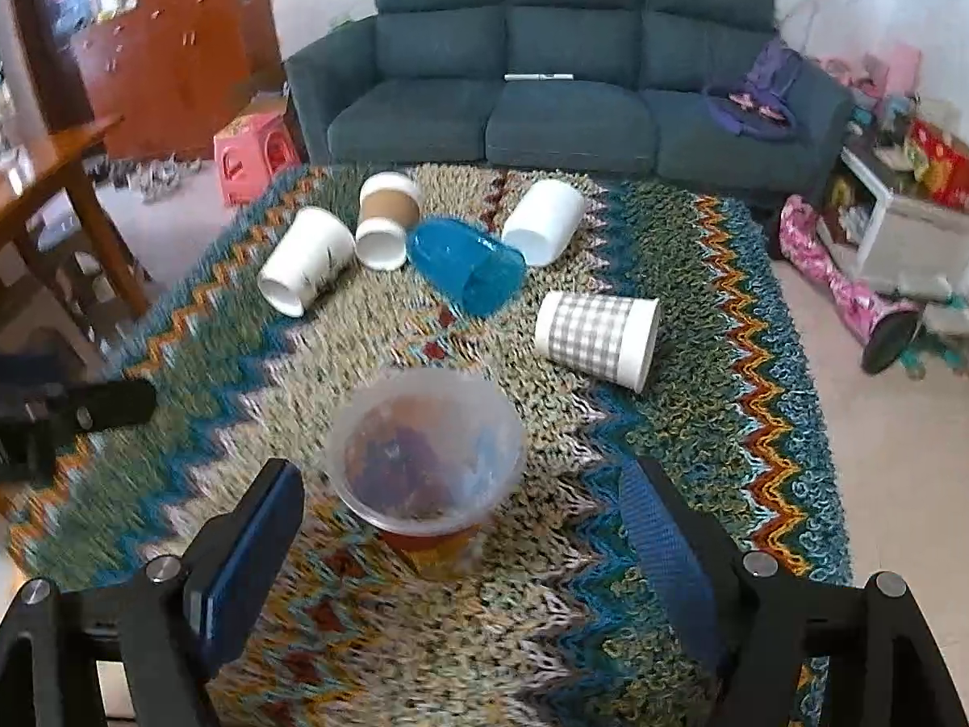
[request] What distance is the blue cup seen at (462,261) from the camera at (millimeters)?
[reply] 406 mm from the camera.
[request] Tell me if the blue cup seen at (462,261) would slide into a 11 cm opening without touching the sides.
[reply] yes
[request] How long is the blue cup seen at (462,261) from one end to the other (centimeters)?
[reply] Around 10.9 cm long.
